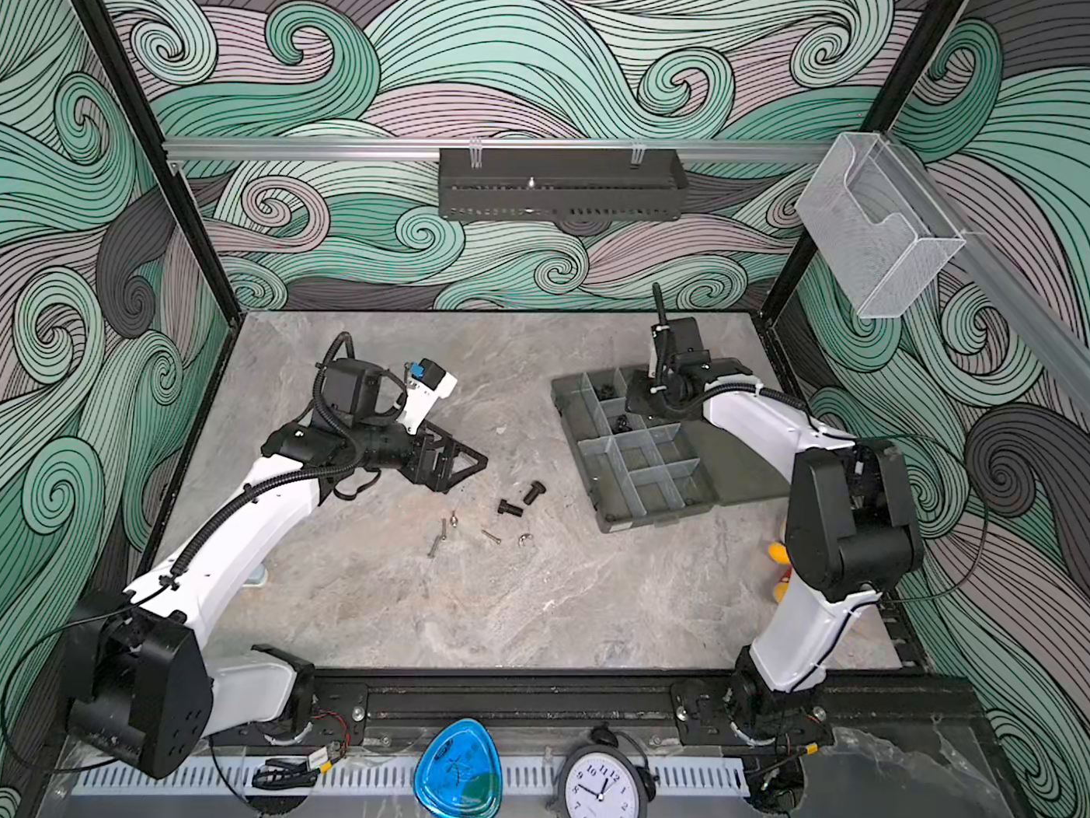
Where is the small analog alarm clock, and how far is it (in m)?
(606, 784), 0.680 m
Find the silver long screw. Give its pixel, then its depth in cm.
(444, 522), 93.2 cm
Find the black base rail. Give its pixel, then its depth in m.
(522, 712), 0.761 m
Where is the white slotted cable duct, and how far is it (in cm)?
(527, 778), 71.1 cm
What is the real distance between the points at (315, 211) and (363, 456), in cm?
60.7
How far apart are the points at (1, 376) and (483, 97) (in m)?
0.761
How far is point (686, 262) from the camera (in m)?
1.197
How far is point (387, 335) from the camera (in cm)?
120.4
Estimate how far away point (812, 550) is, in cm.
50.9
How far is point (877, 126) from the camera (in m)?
0.919
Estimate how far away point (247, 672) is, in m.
0.561
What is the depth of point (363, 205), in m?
1.074
